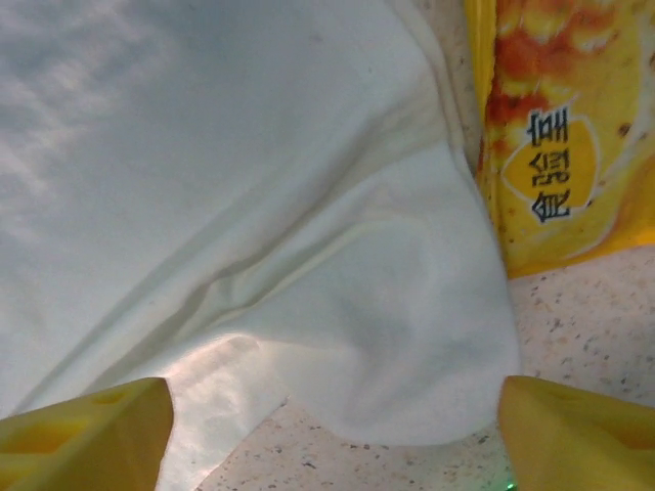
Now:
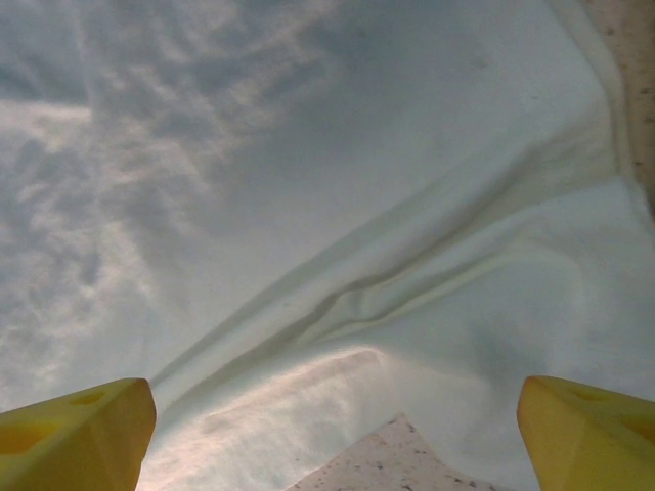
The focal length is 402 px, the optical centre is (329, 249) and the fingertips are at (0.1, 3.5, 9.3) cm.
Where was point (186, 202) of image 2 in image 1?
[21, 205]
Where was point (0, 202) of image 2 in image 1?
out of view
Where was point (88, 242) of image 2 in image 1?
out of view
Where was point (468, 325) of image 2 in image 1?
[333, 298]
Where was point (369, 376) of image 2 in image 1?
[253, 363]
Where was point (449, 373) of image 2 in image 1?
[325, 346]
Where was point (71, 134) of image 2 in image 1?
out of view
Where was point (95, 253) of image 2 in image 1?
out of view
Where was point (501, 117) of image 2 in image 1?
[342, 89]
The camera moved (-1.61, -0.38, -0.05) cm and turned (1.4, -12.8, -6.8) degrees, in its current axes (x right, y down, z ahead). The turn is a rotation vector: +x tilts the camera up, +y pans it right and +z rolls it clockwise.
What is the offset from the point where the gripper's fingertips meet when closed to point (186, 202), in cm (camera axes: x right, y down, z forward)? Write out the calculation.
Match in image 1: (21, 205)
Lens distortion: small, but the point shifts too little to triangulate reliably
Depth: about 16.9 cm
Right of the camera = (x - centre x) * depth / focal length = (186 - 329) * 16.9 / 402 = -6.0 cm
Down from the camera = (y - centre y) * depth / focal length = (202 - 249) * 16.9 / 402 = -2.0 cm
Offset = (right, down, depth) - fingertips = (-6.0, -2.0, 16.9) - (0.1, 3.5, 9.3) = (-6.1, -5.5, 7.6) cm
Is that point where the fingertips would close? no
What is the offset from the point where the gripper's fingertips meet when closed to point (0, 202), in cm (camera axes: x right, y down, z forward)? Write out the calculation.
Match in image 1: out of view, so can't triangulate
Depth: about 20.1 cm
Right of the camera: about -16.7 cm
Down from the camera: about -2.4 cm
Offset = (right, down, depth) - fingertips = (-16.7, -2.4, 20.1) - (0.1, 3.5, 9.3) = (-16.8, -5.9, 10.8) cm
Is that point where the fingertips would close? no
